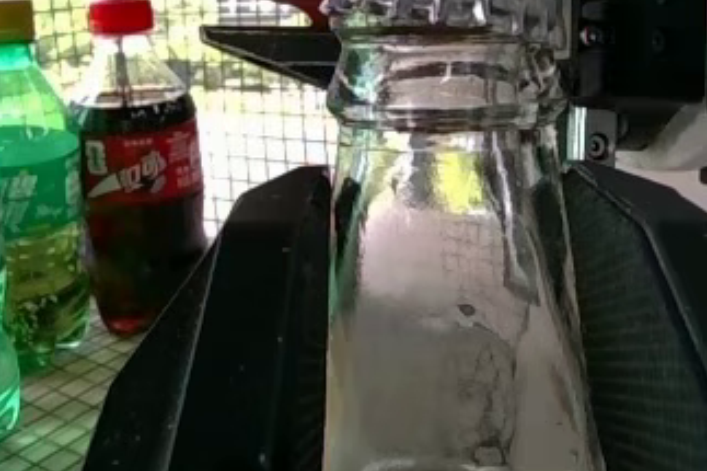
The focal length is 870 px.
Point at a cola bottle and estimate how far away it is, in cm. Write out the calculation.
Location: (134, 110)
Opposite edges: (83, 169), (200, 159)
Span in pixels = sqrt((200 - 83)^2 + (169 - 159)^2) = 117 px
Real span: about 5.3 cm
Distance = focal length * real span / span in pixels = 870 * 5.3 / 117 = 39.4 cm
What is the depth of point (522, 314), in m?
0.09
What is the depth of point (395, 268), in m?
0.10
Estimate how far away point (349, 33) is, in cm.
9.9
